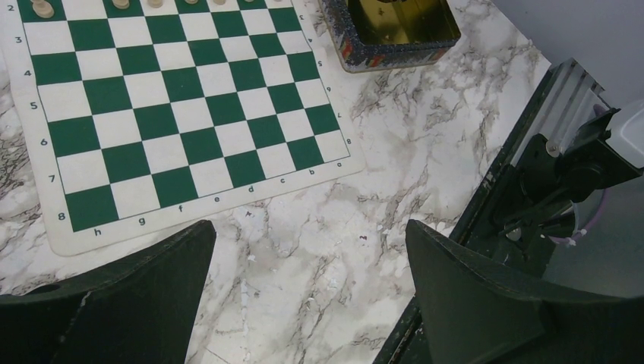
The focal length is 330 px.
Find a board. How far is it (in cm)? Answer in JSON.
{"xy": [184, 117], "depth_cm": 35.7}
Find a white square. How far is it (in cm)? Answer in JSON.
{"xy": [48, 34], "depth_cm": 33.3}
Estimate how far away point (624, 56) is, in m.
0.57
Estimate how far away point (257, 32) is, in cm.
41.5
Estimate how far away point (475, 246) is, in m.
0.44
